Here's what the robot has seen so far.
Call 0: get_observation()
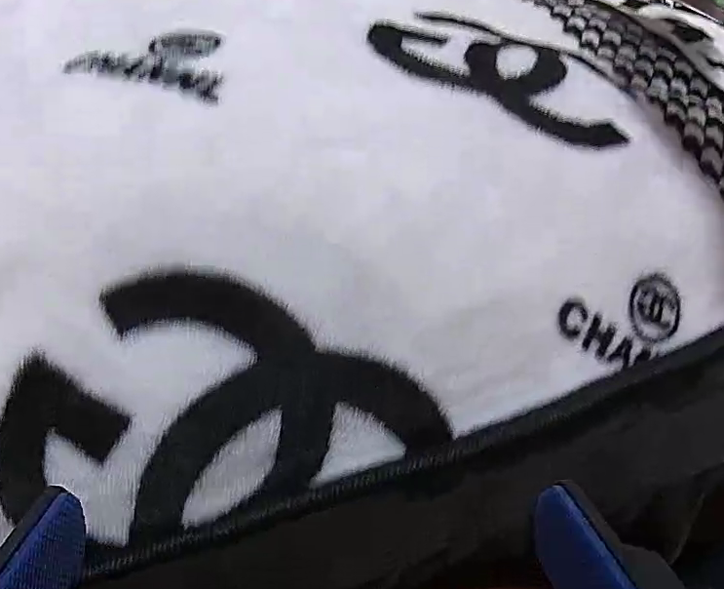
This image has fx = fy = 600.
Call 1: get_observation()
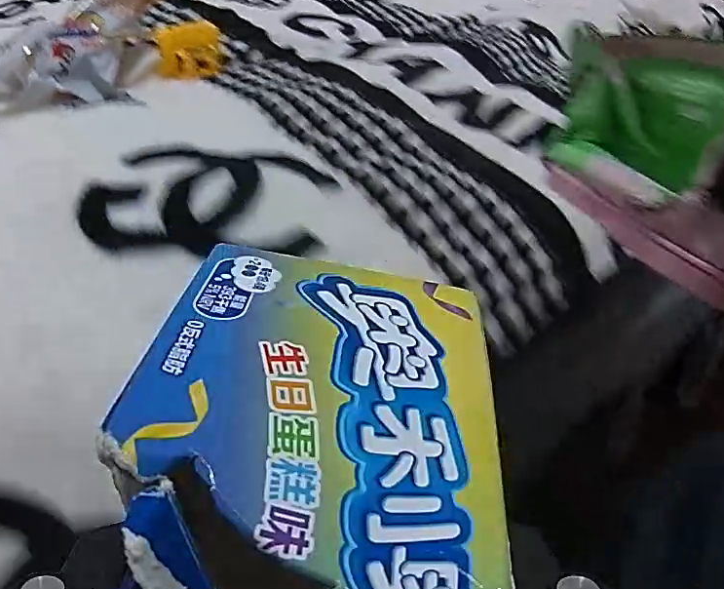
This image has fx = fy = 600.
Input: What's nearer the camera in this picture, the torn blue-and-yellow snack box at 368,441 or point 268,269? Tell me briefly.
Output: That's the torn blue-and-yellow snack box at 368,441.
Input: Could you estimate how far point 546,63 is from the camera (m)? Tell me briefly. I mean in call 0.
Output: Roughly 0.242 meters from the viewpoint.
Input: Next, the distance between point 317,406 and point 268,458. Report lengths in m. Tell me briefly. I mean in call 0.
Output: I get 0.018 meters.
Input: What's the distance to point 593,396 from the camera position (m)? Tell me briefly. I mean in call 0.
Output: Its depth is about 0.178 meters.
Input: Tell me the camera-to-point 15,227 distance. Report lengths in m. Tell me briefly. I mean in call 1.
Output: Close to 0.229 meters.
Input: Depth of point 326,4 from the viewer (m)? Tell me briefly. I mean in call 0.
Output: 0.259 meters.
